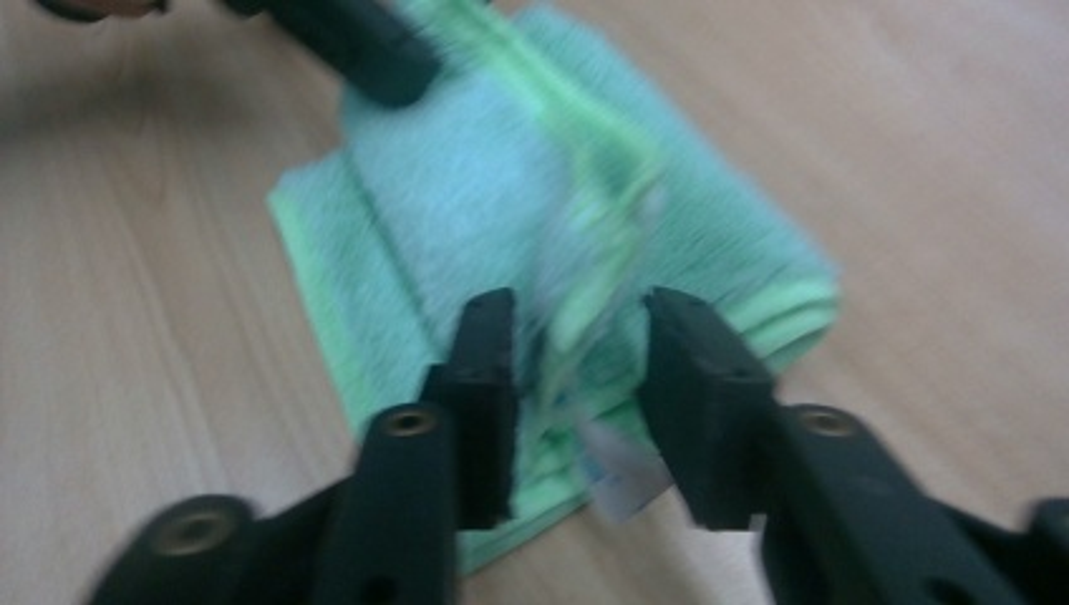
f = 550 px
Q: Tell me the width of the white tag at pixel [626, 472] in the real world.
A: 12 mm
